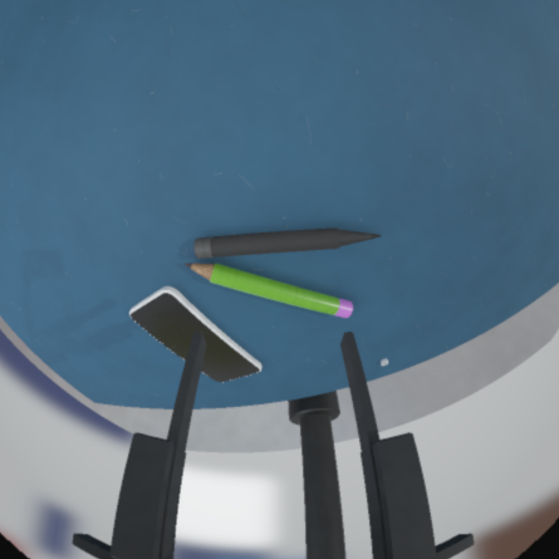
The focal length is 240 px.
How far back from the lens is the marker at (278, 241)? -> 16.5cm, roughly.
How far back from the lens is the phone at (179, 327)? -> 22.8cm, roughly.
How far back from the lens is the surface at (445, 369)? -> 210.8cm, roughly.
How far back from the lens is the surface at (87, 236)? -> 16.9cm, roughly.
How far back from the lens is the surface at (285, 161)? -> 14.4cm, roughly.
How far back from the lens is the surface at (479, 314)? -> 25.9cm, roughly.
